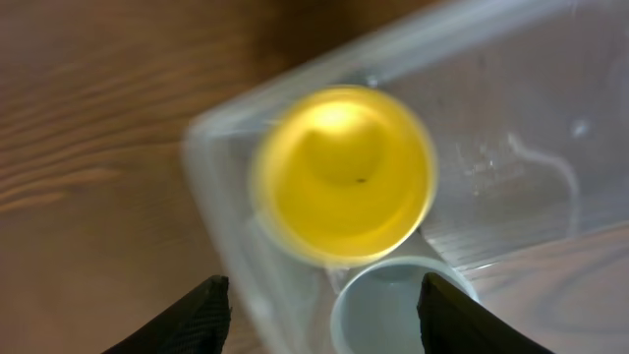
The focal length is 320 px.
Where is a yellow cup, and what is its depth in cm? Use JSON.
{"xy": [344, 176], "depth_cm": 15.6}
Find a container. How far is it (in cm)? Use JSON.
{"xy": [507, 69], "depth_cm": 21.5}
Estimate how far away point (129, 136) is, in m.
0.26
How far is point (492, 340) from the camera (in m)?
0.06
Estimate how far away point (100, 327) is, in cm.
30.8
